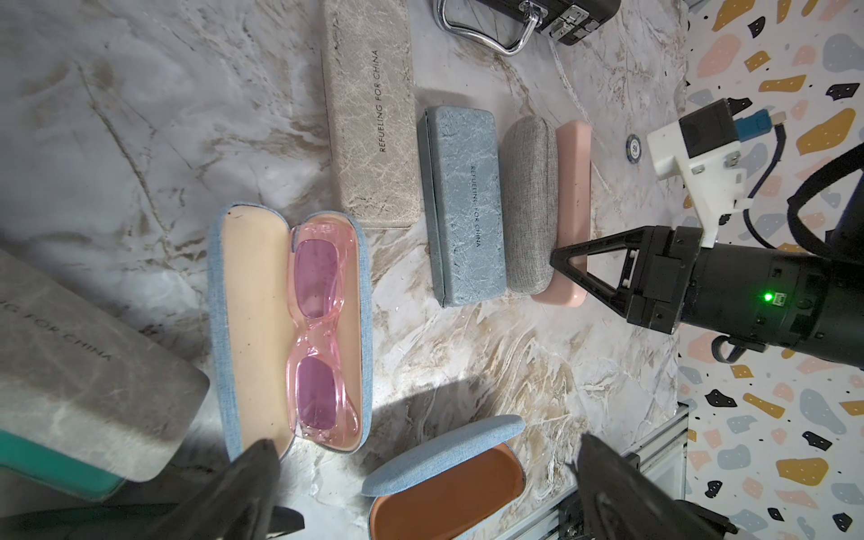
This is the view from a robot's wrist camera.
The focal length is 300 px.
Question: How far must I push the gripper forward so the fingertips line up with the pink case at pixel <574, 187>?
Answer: 237 mm along the approach axis.

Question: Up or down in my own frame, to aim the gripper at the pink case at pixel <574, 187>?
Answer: It's up.

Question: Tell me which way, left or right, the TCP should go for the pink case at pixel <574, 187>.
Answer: For the pink case at pixel <574, 187>, it's right.

